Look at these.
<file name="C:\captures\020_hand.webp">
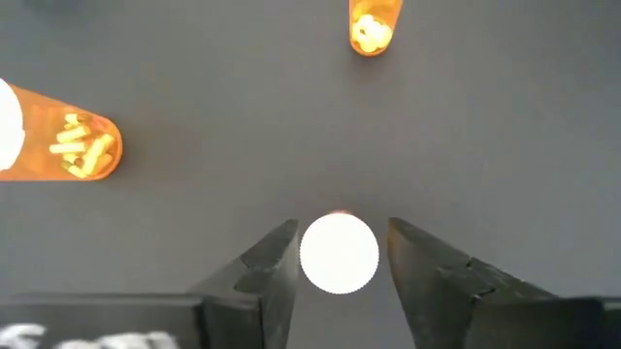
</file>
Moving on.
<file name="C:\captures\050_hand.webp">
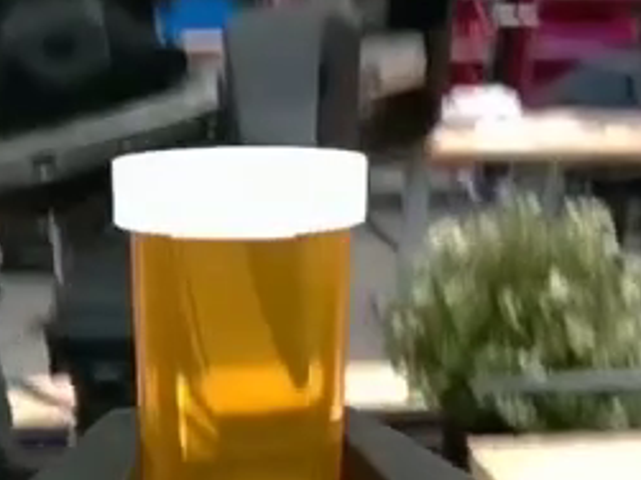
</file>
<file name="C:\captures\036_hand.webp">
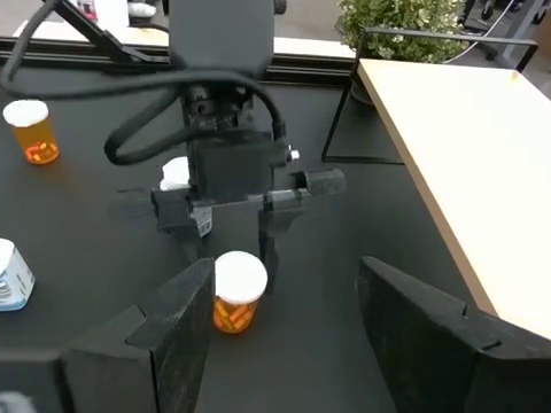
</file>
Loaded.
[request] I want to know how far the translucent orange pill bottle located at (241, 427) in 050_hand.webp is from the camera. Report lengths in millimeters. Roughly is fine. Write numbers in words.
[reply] Eighty-four millimetres
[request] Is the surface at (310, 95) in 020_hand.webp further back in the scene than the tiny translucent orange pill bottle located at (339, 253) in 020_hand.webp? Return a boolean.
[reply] True
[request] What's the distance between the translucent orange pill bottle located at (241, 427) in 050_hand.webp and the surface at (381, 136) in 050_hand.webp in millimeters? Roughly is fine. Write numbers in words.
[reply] One hundred forty-four millimetres
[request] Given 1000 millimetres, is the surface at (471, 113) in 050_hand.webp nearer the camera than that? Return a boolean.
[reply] False
